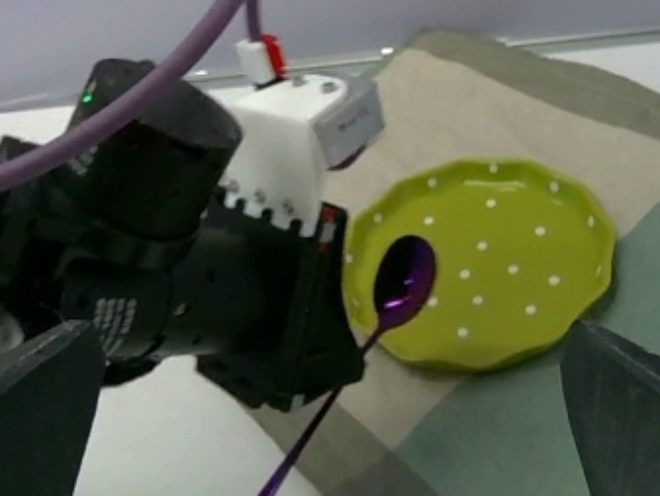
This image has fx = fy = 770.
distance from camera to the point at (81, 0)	83 centimeters
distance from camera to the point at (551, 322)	50 centimeters
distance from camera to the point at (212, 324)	32 centimeters
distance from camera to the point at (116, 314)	28 centimeters
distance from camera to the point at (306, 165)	33 centimeters
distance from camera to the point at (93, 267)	27 centimeters
